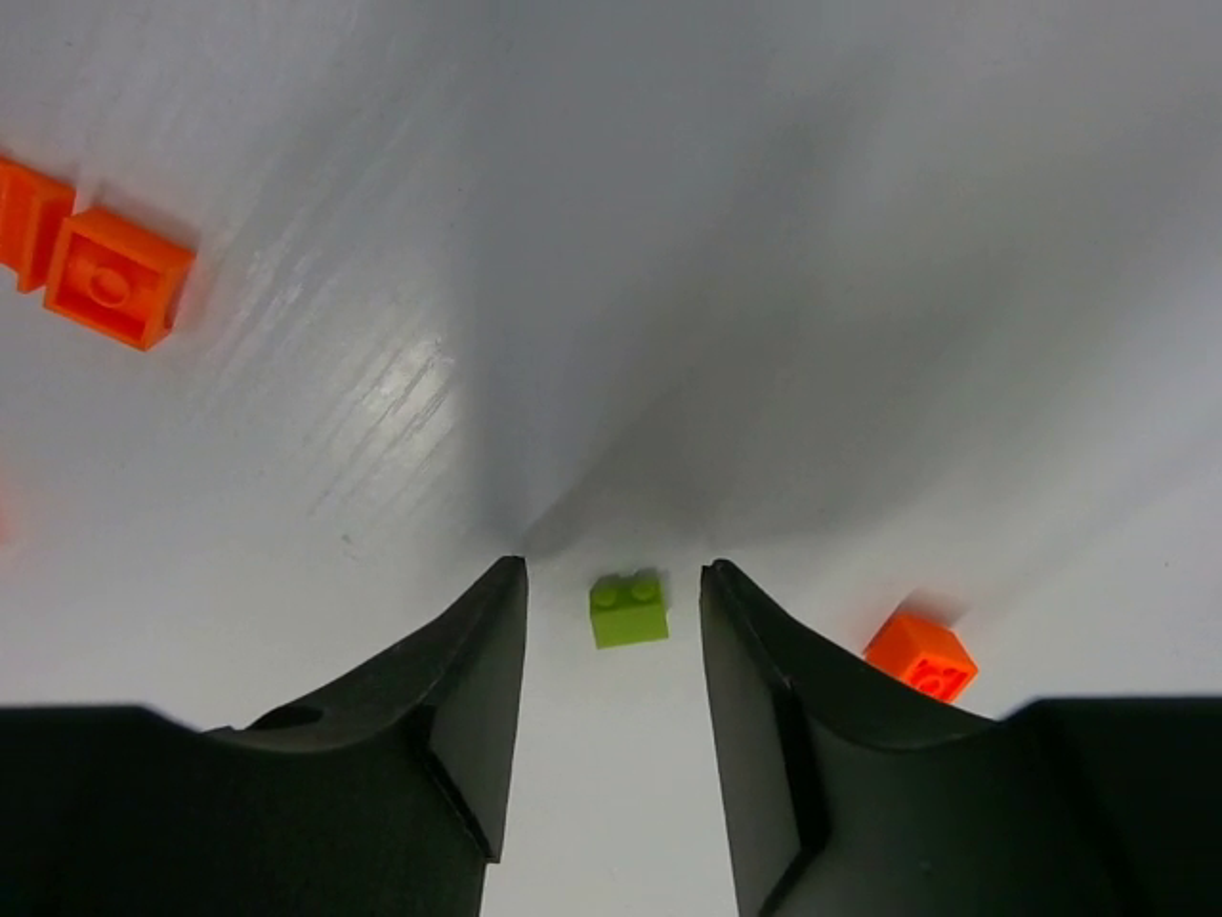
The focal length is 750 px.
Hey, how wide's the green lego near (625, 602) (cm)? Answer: 1.6 cm.
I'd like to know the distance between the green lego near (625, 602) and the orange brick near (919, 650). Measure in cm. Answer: 6.4 cm.
